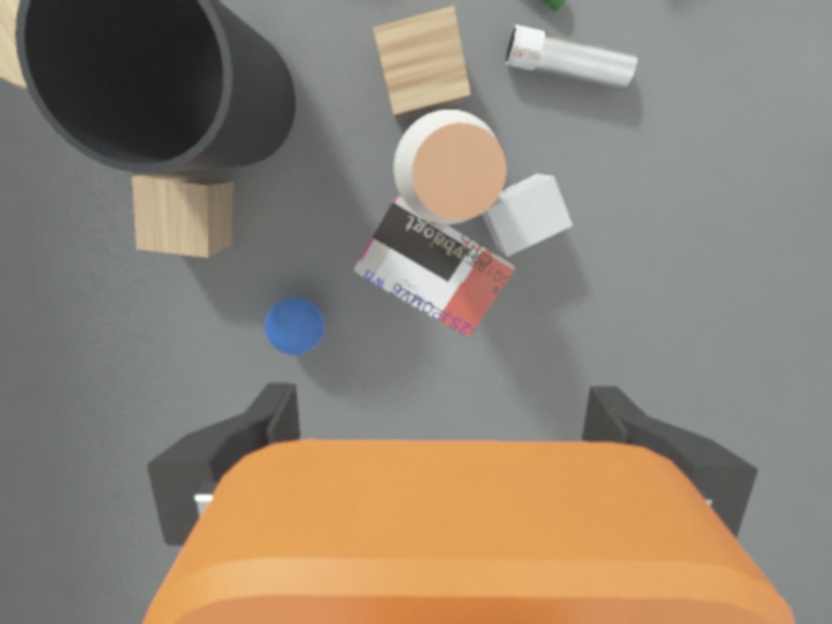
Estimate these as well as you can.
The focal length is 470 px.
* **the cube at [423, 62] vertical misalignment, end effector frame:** Up 5 in
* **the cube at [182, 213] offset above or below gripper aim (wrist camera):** Up 2 in
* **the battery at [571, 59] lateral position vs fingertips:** Right 3 in
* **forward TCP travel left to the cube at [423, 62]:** 4 in
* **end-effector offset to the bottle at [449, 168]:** Right 0 in, then up 3 in, then forward 1 in
